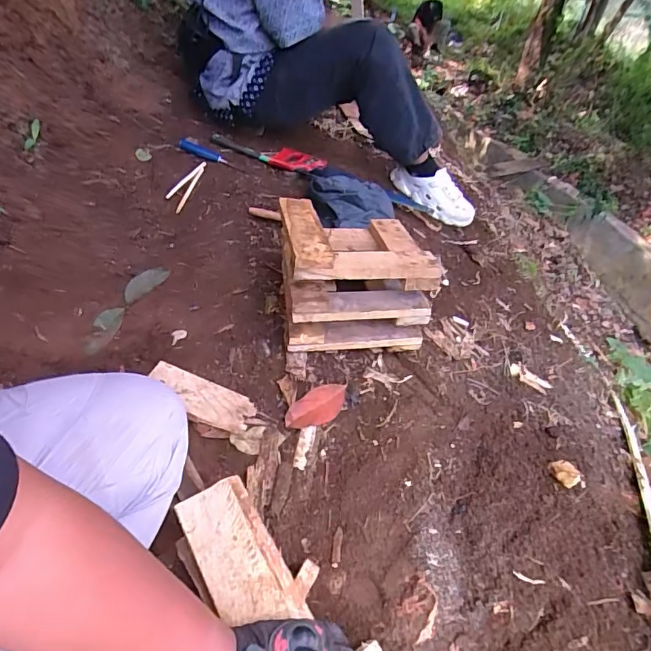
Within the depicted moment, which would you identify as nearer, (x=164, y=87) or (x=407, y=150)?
(x=407, y=150)

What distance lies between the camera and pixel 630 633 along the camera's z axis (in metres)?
0.638

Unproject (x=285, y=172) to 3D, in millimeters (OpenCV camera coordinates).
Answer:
(-106, -403, 1242)

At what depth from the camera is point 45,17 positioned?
109.9 cm

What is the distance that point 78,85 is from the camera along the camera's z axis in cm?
113.9

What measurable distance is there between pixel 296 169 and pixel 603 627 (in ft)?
3.639

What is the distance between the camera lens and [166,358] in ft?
2.525

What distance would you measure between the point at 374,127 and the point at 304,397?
0.778m

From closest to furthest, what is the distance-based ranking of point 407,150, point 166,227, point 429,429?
point 429,429, point 166,227, point 407,150

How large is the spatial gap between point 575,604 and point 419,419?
0.317m

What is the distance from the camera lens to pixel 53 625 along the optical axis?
0.303 m

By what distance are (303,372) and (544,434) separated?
453mm

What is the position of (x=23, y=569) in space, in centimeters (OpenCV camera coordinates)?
(-18.1, 14.6, 28.3)

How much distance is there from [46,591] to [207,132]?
1236 millimetres

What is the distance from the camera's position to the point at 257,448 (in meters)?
0.690

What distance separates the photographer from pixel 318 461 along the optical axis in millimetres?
698

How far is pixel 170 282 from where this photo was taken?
0.884m

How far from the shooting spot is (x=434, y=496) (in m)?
0.689

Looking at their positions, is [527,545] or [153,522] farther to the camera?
[527,545]

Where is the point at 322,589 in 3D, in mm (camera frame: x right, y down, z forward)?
(-4, 325, 581)

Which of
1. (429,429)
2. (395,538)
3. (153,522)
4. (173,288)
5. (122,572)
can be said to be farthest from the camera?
(173,288)

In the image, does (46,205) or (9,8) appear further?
(9,8)

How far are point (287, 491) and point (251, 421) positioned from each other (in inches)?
4.97
